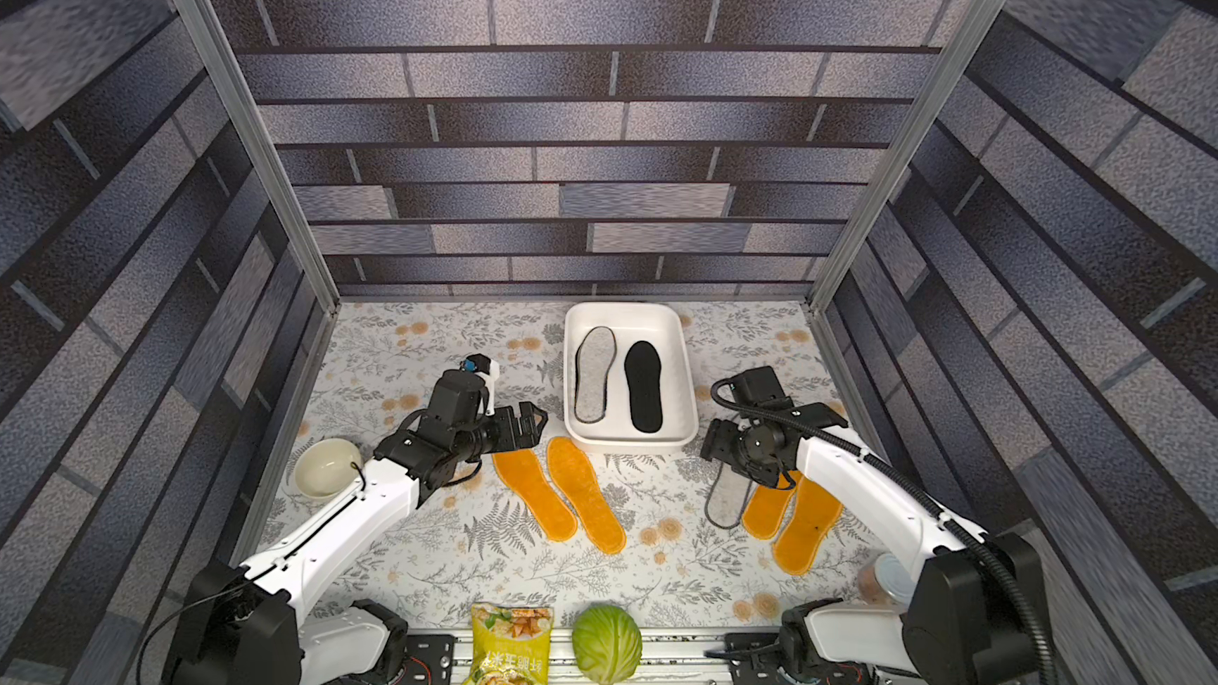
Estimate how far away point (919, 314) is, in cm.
93.0
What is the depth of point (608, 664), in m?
0.694
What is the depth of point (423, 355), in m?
1.132
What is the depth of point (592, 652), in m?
0.707
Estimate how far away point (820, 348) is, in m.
1.163
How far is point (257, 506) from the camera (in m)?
0.967
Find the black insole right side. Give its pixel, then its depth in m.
(645, 388), 1.046 m
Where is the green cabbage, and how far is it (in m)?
(606, 644), 0.704 m
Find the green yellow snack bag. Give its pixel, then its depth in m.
(511, 644), 0.731 m
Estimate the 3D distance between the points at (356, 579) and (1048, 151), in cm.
118.9
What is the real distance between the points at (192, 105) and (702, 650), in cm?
115.1
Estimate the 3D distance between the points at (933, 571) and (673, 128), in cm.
80.4
